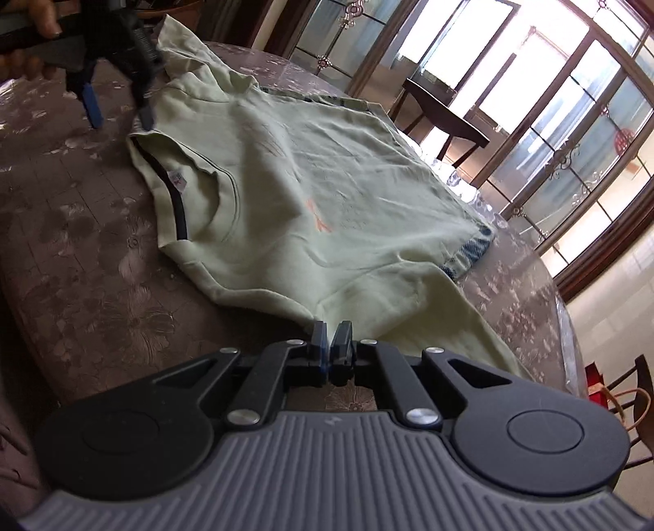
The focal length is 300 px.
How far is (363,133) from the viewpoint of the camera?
552mm

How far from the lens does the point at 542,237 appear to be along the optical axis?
6.971 feet

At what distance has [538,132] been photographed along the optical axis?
1.802 m

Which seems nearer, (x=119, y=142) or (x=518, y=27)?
(x=119, y=142)

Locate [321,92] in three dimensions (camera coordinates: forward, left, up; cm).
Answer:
(67.0, 2.8, 40.8)

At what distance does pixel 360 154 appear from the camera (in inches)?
19.31

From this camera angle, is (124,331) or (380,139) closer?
(124,331)

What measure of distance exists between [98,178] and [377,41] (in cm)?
261.9

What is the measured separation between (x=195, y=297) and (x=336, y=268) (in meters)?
0.127

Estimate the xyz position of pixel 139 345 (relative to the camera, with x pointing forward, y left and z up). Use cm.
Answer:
(15.7, 12.1, -5.4)

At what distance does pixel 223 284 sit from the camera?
0.689ft

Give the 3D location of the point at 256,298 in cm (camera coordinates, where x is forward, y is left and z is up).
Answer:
(17.7, 4.6, -2.4)

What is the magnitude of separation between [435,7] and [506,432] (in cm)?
387.7

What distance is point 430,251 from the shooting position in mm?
369

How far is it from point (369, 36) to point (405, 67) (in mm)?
1081

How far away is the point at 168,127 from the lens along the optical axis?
30.6cm

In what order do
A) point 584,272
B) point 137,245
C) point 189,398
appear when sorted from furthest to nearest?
point 584,272 → point 137,245 → point 189,398

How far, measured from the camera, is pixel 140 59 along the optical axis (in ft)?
0.617

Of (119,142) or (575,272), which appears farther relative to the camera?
(575,272)

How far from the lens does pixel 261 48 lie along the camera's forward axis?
2374 millimetres

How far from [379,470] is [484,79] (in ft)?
12.148

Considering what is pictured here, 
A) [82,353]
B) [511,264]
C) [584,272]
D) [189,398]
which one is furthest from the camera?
[584,272]

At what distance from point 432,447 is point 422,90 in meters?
1.456
